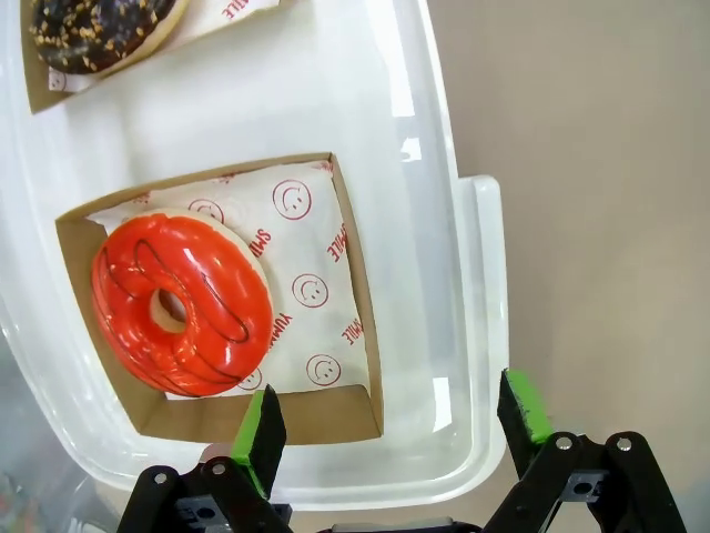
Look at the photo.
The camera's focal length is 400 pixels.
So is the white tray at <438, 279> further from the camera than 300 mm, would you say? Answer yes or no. no
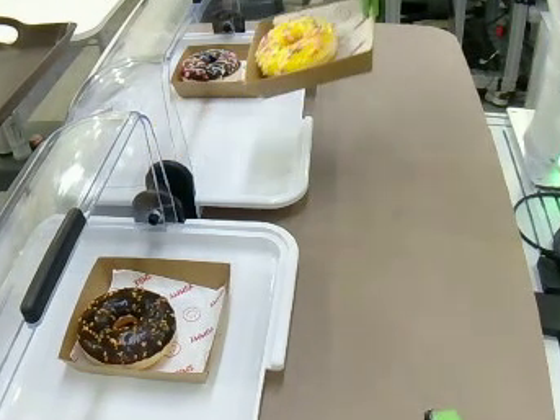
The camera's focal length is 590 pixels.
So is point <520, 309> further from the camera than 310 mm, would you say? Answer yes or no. yes
